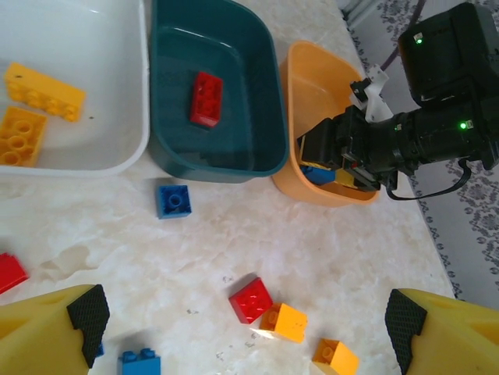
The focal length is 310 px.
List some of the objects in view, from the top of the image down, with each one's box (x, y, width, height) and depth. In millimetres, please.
- dark teal plastic bin: [149, 0, 139, 183], 446 mm
- white plastic bin: [0, 0, 149, 177], 354 mm
- orange plastic bin: [272, 41, 106, 166], 526 mm
- orange toy brick: [4, 62, 82, 60], 277 mm
- red toy brick: [190, 72, 33, 55], 387 mm
- orange toy brick: [0, 106, 47, 61], 279 mm
- blue toy brick: [156, 185, 36, 34], 331 mm
- red toy brick: [229, 277, 44, 47], 337 mm
- orange toy brick: [260, 303, 47, 40], 335 mm
- orange toy brick: [313, 338, 46, 37], 355 mm

